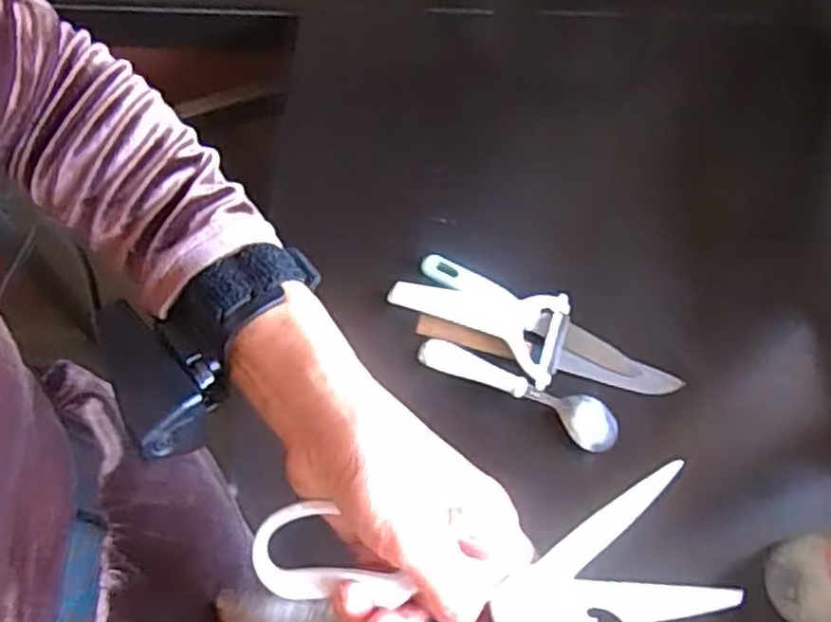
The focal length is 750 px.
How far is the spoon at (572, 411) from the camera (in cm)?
54.3
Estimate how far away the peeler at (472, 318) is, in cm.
56.9
